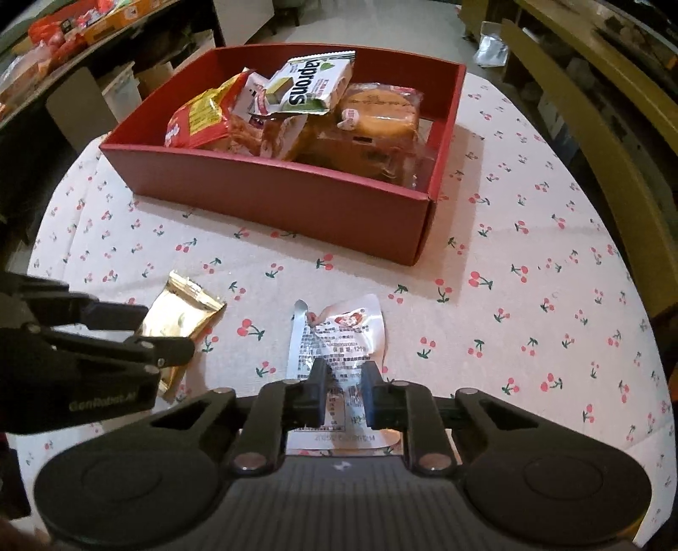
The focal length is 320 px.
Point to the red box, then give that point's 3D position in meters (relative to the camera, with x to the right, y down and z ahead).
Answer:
[276,199], at (-0.041, -0.061, 0.190)

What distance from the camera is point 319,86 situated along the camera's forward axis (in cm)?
17.5

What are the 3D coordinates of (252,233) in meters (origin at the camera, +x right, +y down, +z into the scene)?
(-0.066, -0.047, 0.225)

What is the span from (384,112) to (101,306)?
21.8cm

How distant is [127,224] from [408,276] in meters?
0.25

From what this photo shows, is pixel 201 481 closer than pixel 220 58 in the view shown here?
Yes

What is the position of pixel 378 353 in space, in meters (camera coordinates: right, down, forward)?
(0.022, 0.033, 0.178)

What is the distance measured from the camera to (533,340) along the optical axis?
0.18 meters

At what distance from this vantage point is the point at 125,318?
174mm

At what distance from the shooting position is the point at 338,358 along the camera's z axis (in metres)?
0.18

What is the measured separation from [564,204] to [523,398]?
182 millimetres

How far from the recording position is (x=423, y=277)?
0.665 feet

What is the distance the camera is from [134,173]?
0.721 ft

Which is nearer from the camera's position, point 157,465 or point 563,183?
point 157,465

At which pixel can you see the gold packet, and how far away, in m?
[182, 310], 0.194 m

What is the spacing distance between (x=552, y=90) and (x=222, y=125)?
0.47 meters

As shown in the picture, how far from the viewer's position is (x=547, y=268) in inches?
7.89

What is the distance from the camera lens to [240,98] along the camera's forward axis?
0.709 feet

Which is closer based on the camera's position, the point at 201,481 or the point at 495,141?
the point at 201,481
